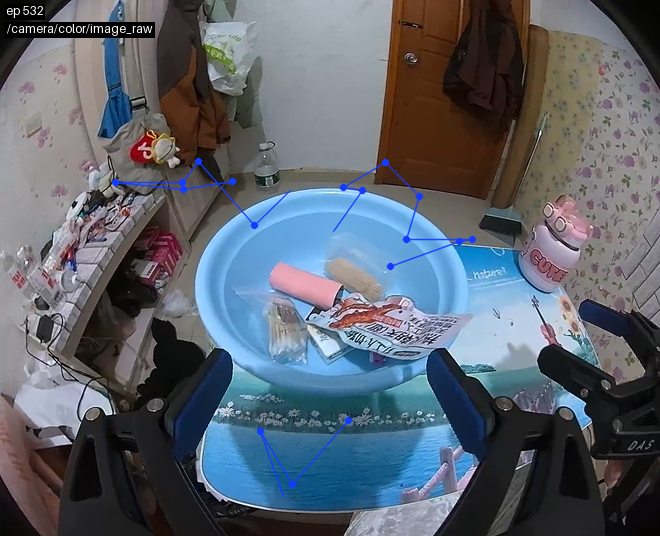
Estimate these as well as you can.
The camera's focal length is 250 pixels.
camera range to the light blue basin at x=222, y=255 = 24.2 cm.
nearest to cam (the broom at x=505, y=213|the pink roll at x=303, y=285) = The pink roll.
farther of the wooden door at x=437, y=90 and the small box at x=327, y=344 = The wooden door.
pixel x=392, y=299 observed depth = 27.5 cm.
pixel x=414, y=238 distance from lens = 27.9 cm.
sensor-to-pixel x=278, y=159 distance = 150.7 cm.
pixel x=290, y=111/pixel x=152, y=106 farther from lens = Pixel x=290, y=111.
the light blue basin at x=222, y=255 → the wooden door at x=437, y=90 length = 155.9 cm.
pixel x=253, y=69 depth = 102.4 cm.
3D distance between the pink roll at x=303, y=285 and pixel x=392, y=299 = 10.1 cm.
